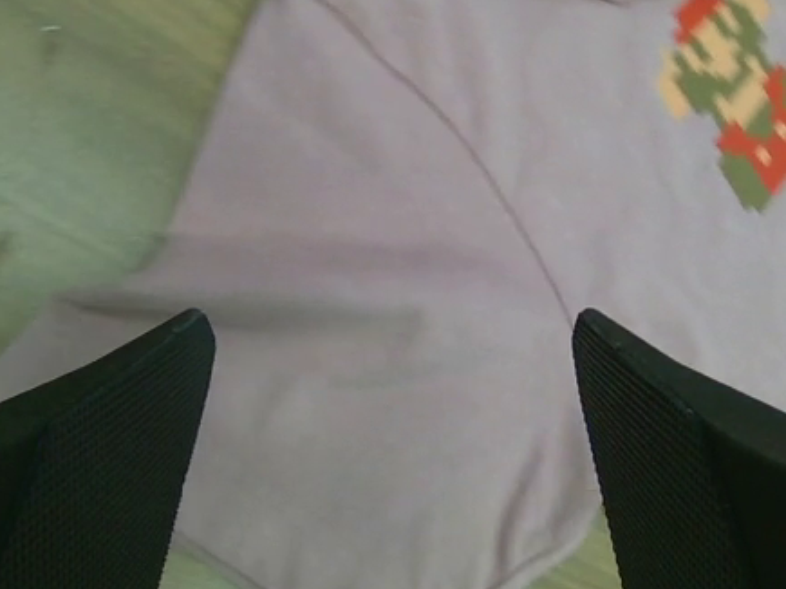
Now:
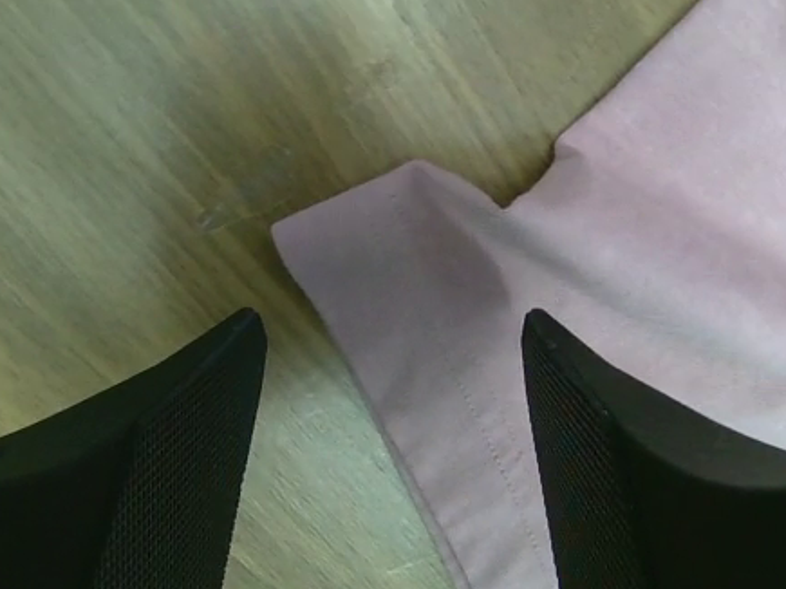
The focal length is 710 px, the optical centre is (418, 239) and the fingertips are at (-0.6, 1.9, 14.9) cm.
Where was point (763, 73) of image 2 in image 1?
[283, 131]
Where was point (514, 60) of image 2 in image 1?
[98, 195]
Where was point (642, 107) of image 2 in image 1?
[210, 187]
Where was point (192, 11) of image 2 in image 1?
out of view
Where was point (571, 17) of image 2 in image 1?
[127, 152]
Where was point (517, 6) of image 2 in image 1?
[83, 160]
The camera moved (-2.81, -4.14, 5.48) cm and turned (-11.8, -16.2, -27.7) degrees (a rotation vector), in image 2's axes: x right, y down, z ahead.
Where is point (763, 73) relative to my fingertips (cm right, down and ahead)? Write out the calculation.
Match in image 1: (283, 131)
Lens distortion: small
With the camera's turn undone = (283, 131) rotated by (11.8, 16.2, 27.7) degrees = (582, -26)
Disparity in x = 582 - 763 = -181 px
Pixels from centre = 582 - 418 = 164 px
Depth = (focal length * move right - pixels from centre * move ahead) / disparity = (710 * (-2.81) - 164 * 5.48) / (-181) = (-1995.1 - 898.72) / (-181) = -2893.82 / (-181) = 16.0 cm
Right of the camera = (x - centre x) * depth / focal length = (763 - 418) * 16.0 / 710 = 7.8 cm
Down from the camera = (y - centre y) * depth / focal length = (73 - 239) * 16.0 / 710 = -3.7 cm
From the fingertips = (right, down, depth) - fingertips = (7.8, -3.7, 16.0) - (-0.6, 1.9, 14.9) = (8.4, -5.6, 1.1) cm
Would the fingertips close on that exact spot? no
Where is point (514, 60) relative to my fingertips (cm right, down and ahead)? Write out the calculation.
Match in image 1: (98, 195)
Lens distortion: small
With the camera's turn undone = (98, 195) rotated by (11.8, 16.2, 27.7) degrees = (390, -38)
Disparity in x = 390 - 514 = -124 px
Pixels from centre = 390 - 418 = -28 px
Depth = (focal length * move right - pixels from centre * move ahead) / disparity = (710 * (-2.81) - (-28) * 5.48) / (-124) = (-1995.1 - (-153.44)) / (-124) = -1841.66 / (-124) = 14.9 cm
Right of the camera = (x - centre x) * depth / focal length = (514 - 418) * 14.9 / 710 = 2.0 cm
Down from the camera = (y - centre y) * depth / focal length = (60 - 239) * 14.9 / 710 = -3.8 cm
From the fingertips = (right, down, depth) - fingertips = (2.0, -3.8, 14.9) - (-0.6, 1.9, 14.9) = (2.6, -5.7, 0.0) cm
Would the fingertips close on that exact spot? no
